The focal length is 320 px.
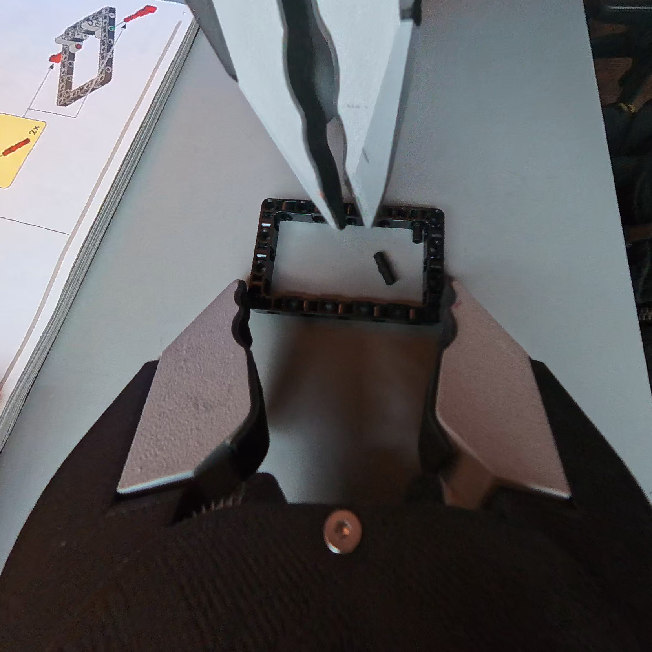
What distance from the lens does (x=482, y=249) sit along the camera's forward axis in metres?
0.148

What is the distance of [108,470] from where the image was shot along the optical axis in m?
0.066

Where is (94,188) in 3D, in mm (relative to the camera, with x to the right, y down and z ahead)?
(-117, -71, 165)

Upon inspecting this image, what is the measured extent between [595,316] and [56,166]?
27.6cm

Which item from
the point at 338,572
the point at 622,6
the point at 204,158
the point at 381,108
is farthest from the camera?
the point at 622,6

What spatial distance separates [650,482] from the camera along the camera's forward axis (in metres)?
0.124

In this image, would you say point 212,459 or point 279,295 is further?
point 279,295

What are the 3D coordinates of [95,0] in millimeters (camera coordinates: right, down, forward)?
(-138, -197, 190)

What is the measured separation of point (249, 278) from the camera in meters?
0.156

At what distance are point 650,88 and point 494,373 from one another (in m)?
1.259

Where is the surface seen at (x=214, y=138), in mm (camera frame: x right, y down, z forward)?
(-60, -102, 171)

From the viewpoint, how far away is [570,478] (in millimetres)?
60

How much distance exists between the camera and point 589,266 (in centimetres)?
14.1

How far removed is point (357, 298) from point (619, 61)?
1.338 m

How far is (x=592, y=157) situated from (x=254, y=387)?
198mm

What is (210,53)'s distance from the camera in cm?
18.3

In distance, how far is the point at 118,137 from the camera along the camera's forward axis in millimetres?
170

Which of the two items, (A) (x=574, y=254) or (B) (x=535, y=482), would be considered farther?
(A) (x=574, y=254)

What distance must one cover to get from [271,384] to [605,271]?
16.5 cm

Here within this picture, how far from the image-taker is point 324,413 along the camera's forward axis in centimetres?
14.1

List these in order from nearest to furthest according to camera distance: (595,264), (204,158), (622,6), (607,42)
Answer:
(595,264)
(204,158)
(622,6)
(607,42)

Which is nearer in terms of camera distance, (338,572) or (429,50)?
(338,572)

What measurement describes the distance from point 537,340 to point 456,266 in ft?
0.162
